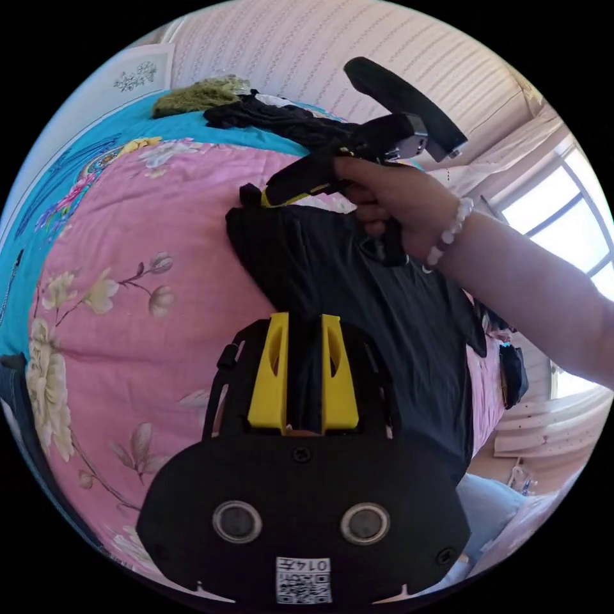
> Between the point at <343, 420> and the point at <204, 311>, which is at greater depth? Answer in a sentence.
That would be the point at <204, 311>.
> How far does the camera sit from the point at <433, 437>? A rough figure will do. Answer in a sentence.
I'd say 10 in.
> Let me check the distance from the point at <343, 420> to the point at <190, 308>. A rough figure will do. Tell me briefly.
7 in
> which one is more distant the point at <190, 308> or the point at <465, 361>
Answer in a sentence.
The point at <465, 361> is the more distant one.
> How far back from the lens is the point at <158, 263>? A rough figure will do. Answer in a sentence.
It's about 6 in away.
> What's the range from the camera to the point at <466, 330>? A rough figure will do. Tell me briefly.
16 in from the camera.
> Determine the distance from the point at <465, 361> to the point at <466, 330>. A rough figure will do. Tell me briefly.
Close to 4 in.
